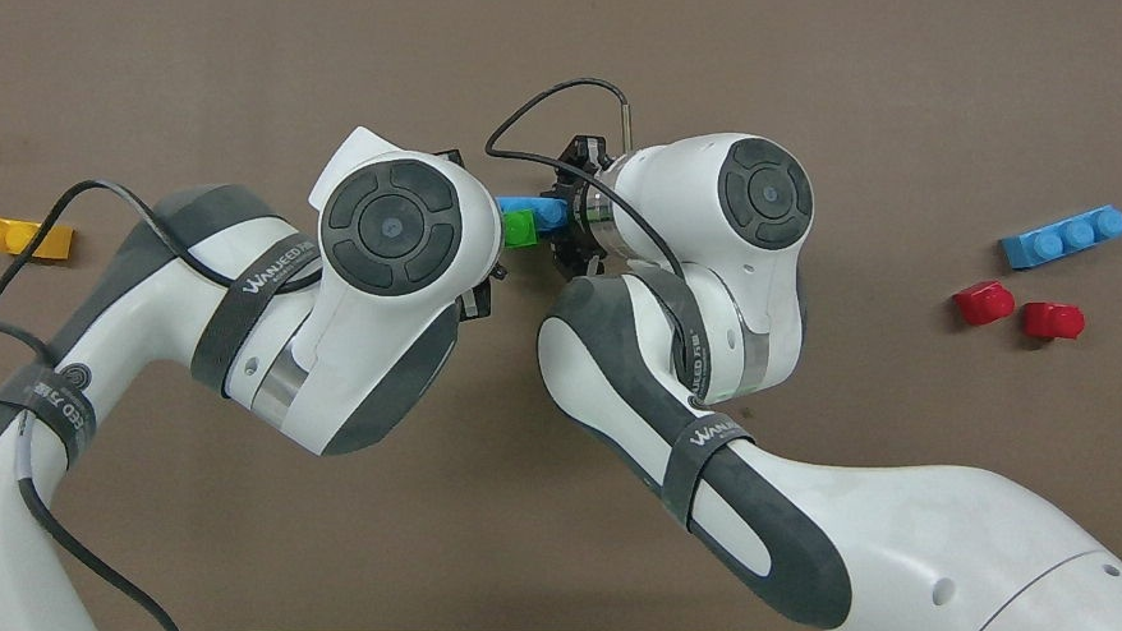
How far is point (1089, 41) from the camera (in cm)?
87.9
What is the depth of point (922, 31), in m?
0.880
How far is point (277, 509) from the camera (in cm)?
81.9
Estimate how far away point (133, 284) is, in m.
0.449
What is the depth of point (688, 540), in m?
0.818
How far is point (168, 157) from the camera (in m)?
0.855
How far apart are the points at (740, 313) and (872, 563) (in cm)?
18.4
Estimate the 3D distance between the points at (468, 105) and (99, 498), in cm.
50.6
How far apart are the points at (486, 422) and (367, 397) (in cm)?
39.2
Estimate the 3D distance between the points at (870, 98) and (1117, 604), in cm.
58.1
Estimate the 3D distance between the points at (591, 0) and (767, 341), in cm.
44.7
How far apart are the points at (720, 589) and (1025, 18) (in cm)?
63.4
